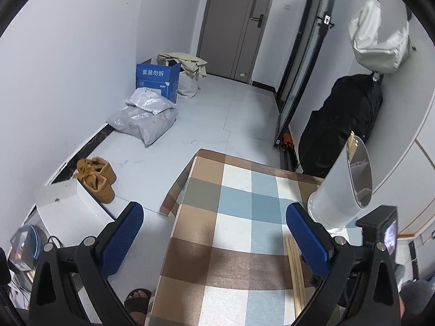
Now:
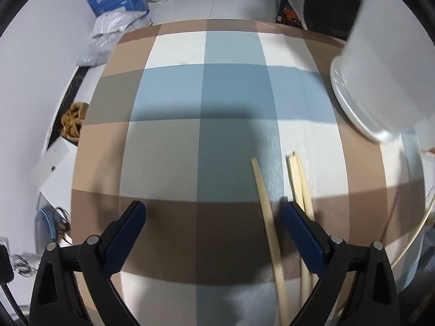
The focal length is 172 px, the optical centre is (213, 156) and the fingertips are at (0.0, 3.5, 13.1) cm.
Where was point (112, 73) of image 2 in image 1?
[199, 178]
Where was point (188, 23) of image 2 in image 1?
[241, 161]
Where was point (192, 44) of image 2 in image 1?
[244, 178]
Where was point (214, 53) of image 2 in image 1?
[256, 187]
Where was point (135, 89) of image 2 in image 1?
[218, 196]
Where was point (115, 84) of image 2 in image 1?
[203, 187]
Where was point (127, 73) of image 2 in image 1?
[211, 183]
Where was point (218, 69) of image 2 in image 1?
[258, 197]
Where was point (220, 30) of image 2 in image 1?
[258, 172]
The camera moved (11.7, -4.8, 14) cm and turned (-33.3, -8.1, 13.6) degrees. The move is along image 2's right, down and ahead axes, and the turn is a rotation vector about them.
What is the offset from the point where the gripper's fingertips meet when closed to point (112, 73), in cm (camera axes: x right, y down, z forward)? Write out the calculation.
Same point in image 1: (199, 178)
Lens distortion: too large to triangulate
Estimated depth ≈ 14.8 cm
Right of the camera ≈ -11.2 cm
Down from the camera ≈ -9.2 cm
Offset = (right, down, depth) − fingertips = (-11.2, -9.2, 14.8) − (0.0, 3.5, 13.1) = (-11.2, -12.7, 1.7) cm
Between the fingers? no
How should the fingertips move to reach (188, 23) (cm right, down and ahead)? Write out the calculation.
Same point in image 1: (241, 161)
Lens distortion: too large to triangulate
Estimated depth ≈ 16.4 cm
Right of the camera ≈ -3.1 cm
Down from the camera ≈ -16.5 cm
Offset = (right, down, depth) − fingertips = (-3.1, -16.5, 16.4) − (0.0, 3.5, 13.1) = (-3.1, -20.0, 3.3) cm
Between the fingers? no
